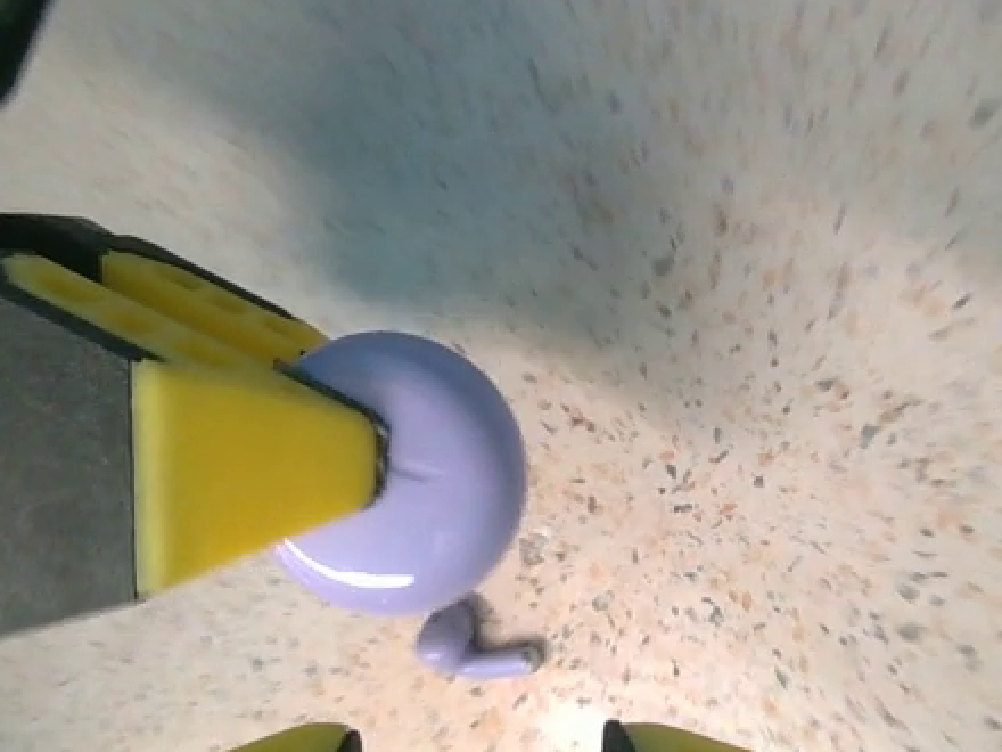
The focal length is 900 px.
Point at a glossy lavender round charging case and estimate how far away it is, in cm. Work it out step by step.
Location: (408, 472)
Edge pixels: (391, 614), (422, 337)
Span in pixels = sqrt((422 - 391)^2 + (614 - 337)^2) = 279 px
True span: about 4.6 cm
Depth = focal length * true span / span in pixels = 900 * 4.6 / 279 = 14.8 cm
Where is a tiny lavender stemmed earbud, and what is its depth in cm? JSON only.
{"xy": [474, 648], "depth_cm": 22.1}
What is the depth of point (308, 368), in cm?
14.7
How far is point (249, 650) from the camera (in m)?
0.283
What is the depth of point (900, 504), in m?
0.158
